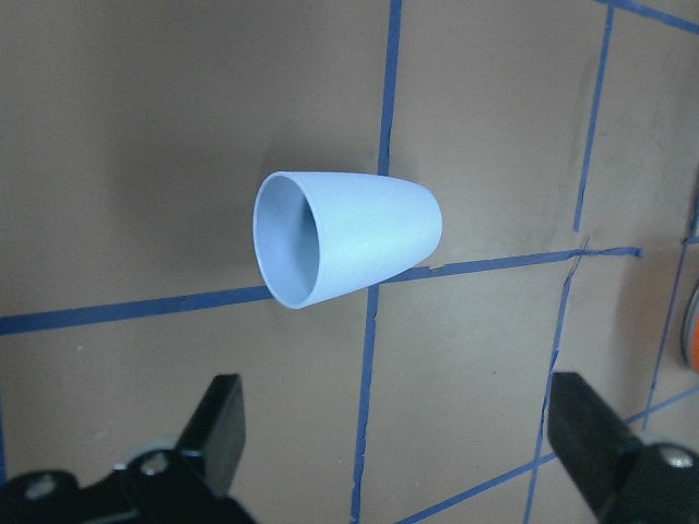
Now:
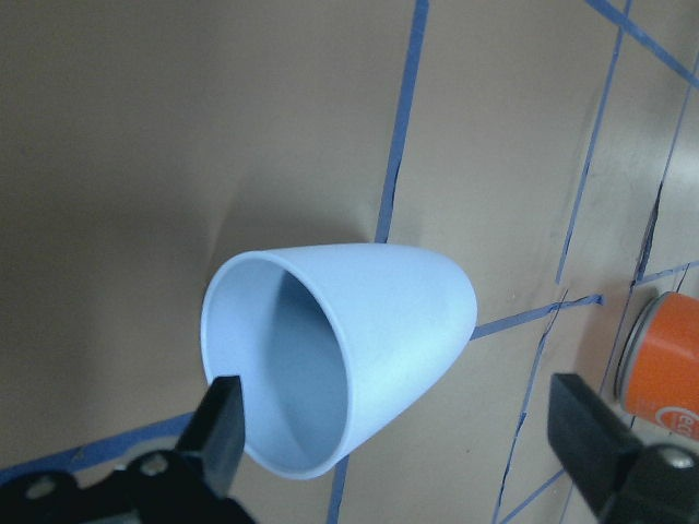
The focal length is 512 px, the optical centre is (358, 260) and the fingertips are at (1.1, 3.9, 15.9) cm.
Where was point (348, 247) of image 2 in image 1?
[341, 174]
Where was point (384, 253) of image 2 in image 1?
[366, 180]
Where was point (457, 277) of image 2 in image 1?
[426, 202]
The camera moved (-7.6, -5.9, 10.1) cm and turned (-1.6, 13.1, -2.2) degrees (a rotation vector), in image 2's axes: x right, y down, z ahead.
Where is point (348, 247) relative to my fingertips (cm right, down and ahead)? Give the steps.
In image 1: (341, 174)
Lens distortion: small
Corrected for the turn = (341, 174) rotated by (1.6, -13.1, 2.2) degrees = (224, 153)
Parallax in x = 224 - 348 = -124 px
Pixels from centre = 224 - 358 = -134 px
Depth = (focal length * move right - pixels from centre * move ahead) / parallax = (512 * (-7.6) - (-134) * 10.1) / (-124) = (-3891.2 - (-1353.4)) / (-124) = -2537.8 / (-124) = 20.5 cm
Right of the camera = (x - centre x) * depth / focal length = (348 - 358) * 20.5 / 512 = -0.4 cm
Down from the camera = (y - centre y) * depth / focal length = (247 - 260) * 20.5 / 512 = -0.5 cm
Offset = (right, down, depth) - fingertips = (-0.4, -0.5, 20.5) - (1.1, 3.9, 15.9) = (-1.5, -4.4, 4.6) cm
Would closing now pinch that exact spot? no
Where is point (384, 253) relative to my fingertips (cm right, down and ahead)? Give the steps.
In image 1: (366, 180)
Lens distortion: small
Corrected for the turn = (366, 180) rotated by (1.6, -13.1, 2.2) degrees = (251, 161)
Parallax in x = 251 - 384 = -133 px
Pixels from centre = 251 - 358 = -107 px
Depth = (focal length * move right - pixels from centre * move ahead) / parallax = (512 * (-7.6) - (-107) * 10.1) / (-133) = (-3891.2 - (-1080.7)) / (-133) = -2810.5 / (-133) = 21.1 cm
Right of the camera = (x - centre x) * depth / focal length = (384 - 358) * 21.1 / 512 = 1.1 cm
Down from the camera = (y - centre y) * depth / focal length = (253 - 260) * 21.1 / 512 = -0.3 cm
Offset = (right, down, depth) - fingertips = (1.1, -0.3, 21.1) - (1.1, 3.9, 15.9) = (0.0, -4.2, 5.2) cm
Would closing now pinch that exact spot? no
